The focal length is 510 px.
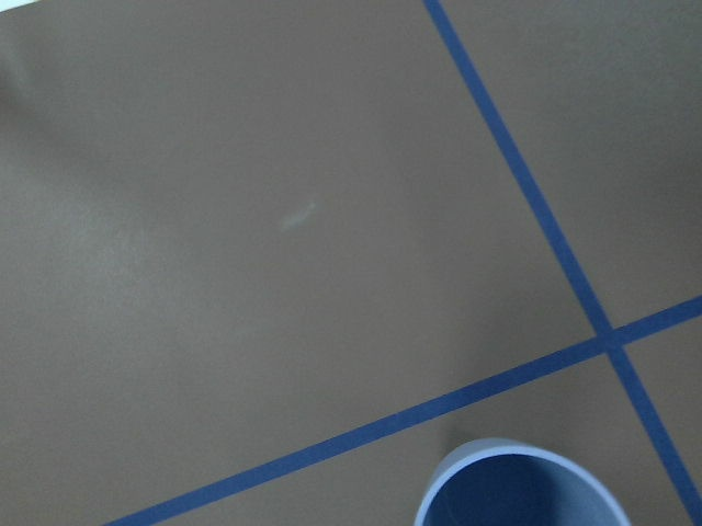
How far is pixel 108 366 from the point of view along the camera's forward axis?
33.5 cm

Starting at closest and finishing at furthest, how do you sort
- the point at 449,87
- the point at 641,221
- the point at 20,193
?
the point at 641,221
the point at 449,87
the point at 20,193

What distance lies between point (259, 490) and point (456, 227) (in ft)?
0.657

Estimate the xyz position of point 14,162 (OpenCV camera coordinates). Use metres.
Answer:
(-0.251, -0.077, 0.378)

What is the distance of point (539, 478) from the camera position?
0.283 m

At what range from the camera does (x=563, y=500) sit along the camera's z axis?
0.916 ft

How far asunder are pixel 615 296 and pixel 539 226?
0.196 ft

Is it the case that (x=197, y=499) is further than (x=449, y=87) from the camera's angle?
No

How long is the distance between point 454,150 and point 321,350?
153 mm

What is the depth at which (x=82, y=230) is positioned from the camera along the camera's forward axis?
0.358 meters

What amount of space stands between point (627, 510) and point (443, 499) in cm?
9.9

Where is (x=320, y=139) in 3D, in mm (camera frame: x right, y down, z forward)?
(-21, -86, 345)

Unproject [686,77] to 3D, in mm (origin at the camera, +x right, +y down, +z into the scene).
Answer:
(209, -118, 317)

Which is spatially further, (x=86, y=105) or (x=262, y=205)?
(x=86, y=105)

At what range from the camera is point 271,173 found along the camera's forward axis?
346mm

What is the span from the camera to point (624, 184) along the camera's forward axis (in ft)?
1.016

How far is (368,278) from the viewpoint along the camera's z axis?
1.054ft

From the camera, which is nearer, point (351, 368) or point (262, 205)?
point (351, 368)

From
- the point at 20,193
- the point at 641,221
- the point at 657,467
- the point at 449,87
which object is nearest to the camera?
the point at 657,467

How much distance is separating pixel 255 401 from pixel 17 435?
0.538 ft

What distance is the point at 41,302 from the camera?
35.1cm

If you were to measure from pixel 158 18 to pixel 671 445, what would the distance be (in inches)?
17.47

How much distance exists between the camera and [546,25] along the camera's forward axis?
13.30 inches
